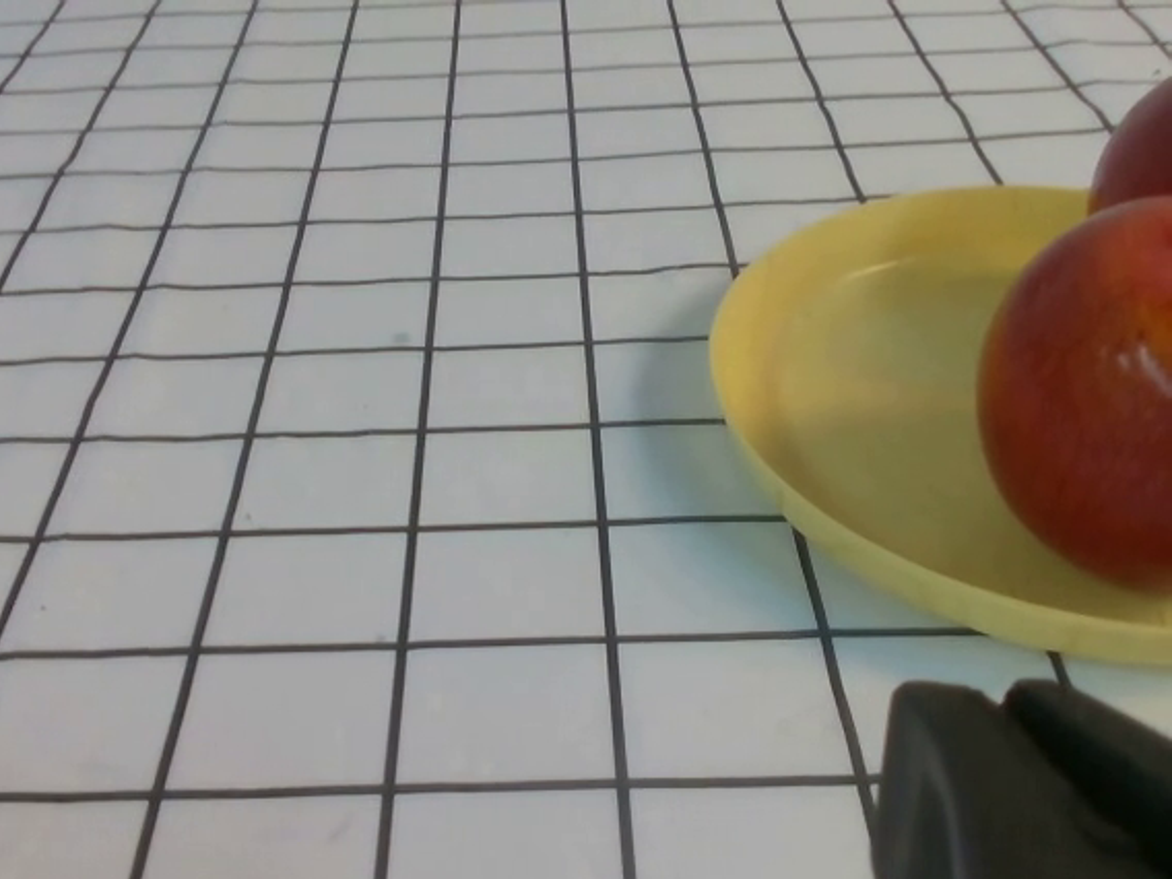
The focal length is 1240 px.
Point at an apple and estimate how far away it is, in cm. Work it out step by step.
Location: (1073, 393)
Edges: (1073, 228), (1073, 562)
Apparent span = 562 - 228 = 334 px
Actual span ≈ 7.0 cm
Depth = focal length · actual span / apparent span = 1240 · 7.0 / 334 = 26.0 cm
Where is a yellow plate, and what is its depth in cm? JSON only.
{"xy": [844, 341], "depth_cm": 35.5}
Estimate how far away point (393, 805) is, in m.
0.250
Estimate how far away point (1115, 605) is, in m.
0.273
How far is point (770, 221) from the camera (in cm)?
41.2
